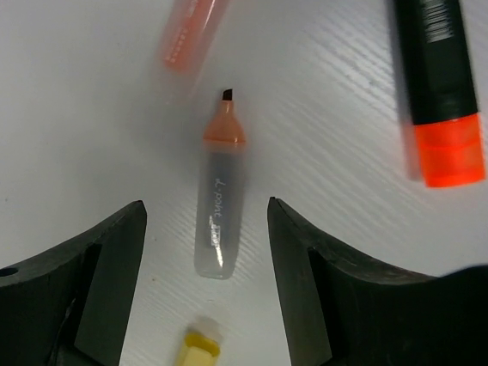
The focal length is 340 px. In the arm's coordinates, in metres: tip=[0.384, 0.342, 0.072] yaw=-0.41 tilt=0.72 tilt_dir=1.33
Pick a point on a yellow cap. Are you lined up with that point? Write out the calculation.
Yellow cap: pixel (200, 350)
Going straight down, the gripper lands at: (218, 187)
Gap right in the image ≈ -0.011 m
Gap up in the image ≈ -0.098 m
Image right, in the arm's axes = (cos(yaw), sin(yaw)) = (cos(-0.41), sin(-0.41)) = (0.917, -0.399)
Image up, in the arm's axes = (-sin(yaw), cos(yaw)) = (0.399, 0.917)
Move = gap right × image right + gap up × image up = -0.011 × (0.917, -0.399) + (-0.098) × (0.399, 0.917) = (-0.049, -0.085) m
Goal = tip + move = (0.384, 0.342) + (-0.049, -0.085) = (0.335, 0.257) m
Length of the move = √((-0.049)² + (-0.085)²) = 0.098 m
Lined up (within 0.02 m)? 0.098 ≥ 0.02, so no
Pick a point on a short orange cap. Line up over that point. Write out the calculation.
Short orange cap: pixel (450, 144)
Going straight down, the gripper lands at: (218, 187)
Gap right in the image ≈ 0.108 m
Gap up in the image ≈ 0.026 m
Image right, in the arm's axes = (cos(yaw), sin(yaw)) = (cos(-0.41), sin(-0.41)) = (0.917, -0.399)
Image up, in the arm's axes = (-sin(yaw), cos(yaw)) = (0.399, 0.917)
Move = gap right × image right + gap up × image up = 0.108 × (0.917, -0.399) + 0.026 × (0.399, 0.917) = (0.109, -0.019) m
Goal = tip + move = (0.384, 0.342) + (0.109, -0.019) = (0.493, 0.323) m
Length of the move = √(0.109² + (-0.019)²) = 0.111 m
Lined up to begin with (within 0.02 m)? 0.111 ≥ 0.02, so no
